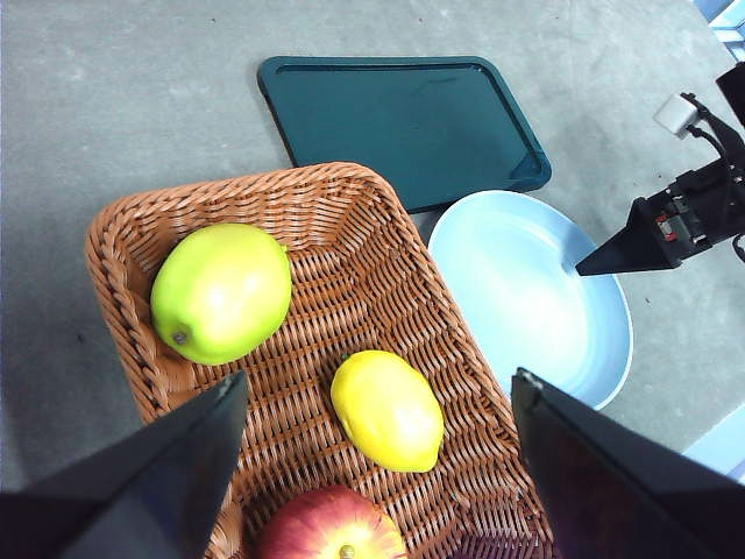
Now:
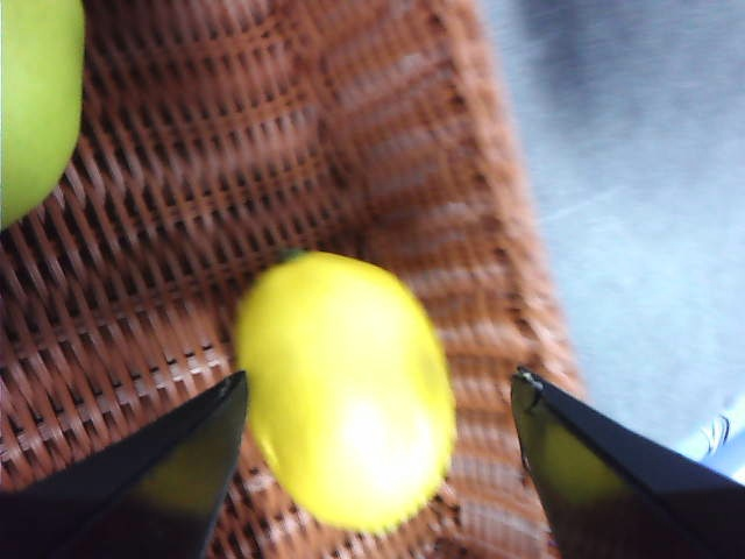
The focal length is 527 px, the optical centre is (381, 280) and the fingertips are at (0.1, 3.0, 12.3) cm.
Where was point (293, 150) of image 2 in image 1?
[357, 319]
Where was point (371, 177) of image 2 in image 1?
[393, 324]
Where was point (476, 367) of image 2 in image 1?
[460, 407]
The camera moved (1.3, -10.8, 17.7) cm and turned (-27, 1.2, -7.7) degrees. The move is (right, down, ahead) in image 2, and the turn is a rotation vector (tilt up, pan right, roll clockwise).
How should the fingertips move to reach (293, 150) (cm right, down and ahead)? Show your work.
In image 1: (357, 319)
Lens distortion: small
With the camera's turn undone = (357, 319) rotated by (27, -1.2, 7.7) degrees = (356, 55)
Disparity in y = 55 - 150 = -95 px
Pixels from centre = 55 - 280 = -225 px
Depth = (focal length × move down - pixels from centre × move ahead) / disparity = (527 × (-10.8) - (-225) × 17.7) / (-95) = (-5691.6 - (-3982.5)) / (-95) = -1709.1 / (-95) = 18.0 cm
Right of the camera = (x - centre x) × depth / focal length = (293 - 381) × 18.0 / 527 = -3.0 cm
Down from the camera = (y - centre y) × depth / focal length = (150 - 280) × 18.0 / 527 = -4.4 cm
Offset = (right, down, depth) - fingertips = (-3.0, -4.4, 18.0) - (0.1, 3.0, 12.3) = (-3.1, -7.4, 5.7) cm
Would closing now pinch that exact spot? no
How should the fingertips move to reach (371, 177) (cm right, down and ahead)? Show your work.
In image 1: (393, 324)
Lens distortion: small
With the camera's turn undone = (393, 324) rotated by (27, -1.2, 7.7) degrees = (394, 66)
Disparity in y = 66 - 177 = -111 px
Pixels from centre = 66 - 280 = -214 px
Depth = (focal length × move down - pixels from centre × move ahead) / disparity = (527 × (-10.8) - (-214) × 17.7) / (-111) = (-5691.6 - (-3787.8)) / (-111) = -1903.8 / (-111) = 17.2 cm
Right of the camera = (x - centre x) × depth / focal length = (371 - 381) × 17.2 / 527 = -0.3 cm
Down from the camera = (y - centre y) × depth / focal length = (177 - 280) × 17.2 / 527 = -3.4 cm
Offset = (right, down, depth) - fingertips = (-0.3, -3.4, 17.2) - (0.1, 3.0, 12.3) = (-0.4, -6.4, 4.9) cm
Would closing now pinch that exact spot? no
